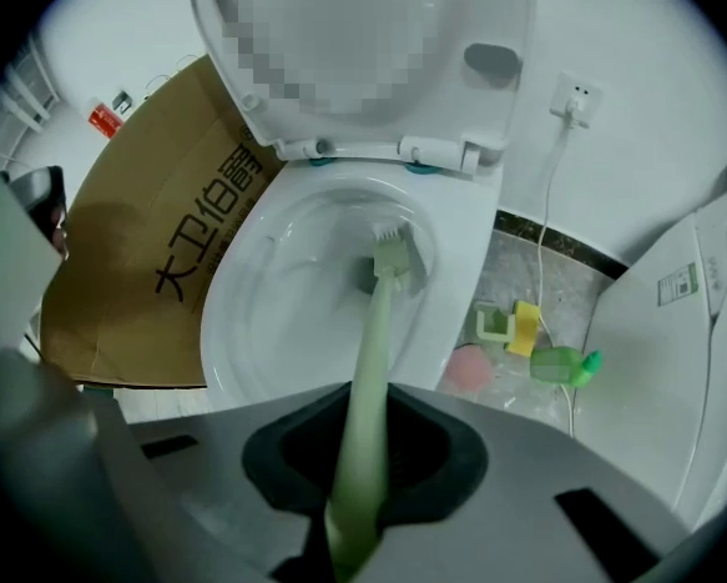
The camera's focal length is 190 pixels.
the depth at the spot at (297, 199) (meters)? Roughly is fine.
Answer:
Its depth is about 0.28m.
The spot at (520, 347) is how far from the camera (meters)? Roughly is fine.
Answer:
Roughly 0.39m.
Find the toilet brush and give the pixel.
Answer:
(372, 336)
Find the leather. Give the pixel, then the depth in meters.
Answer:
This photo doesn't show any leather.
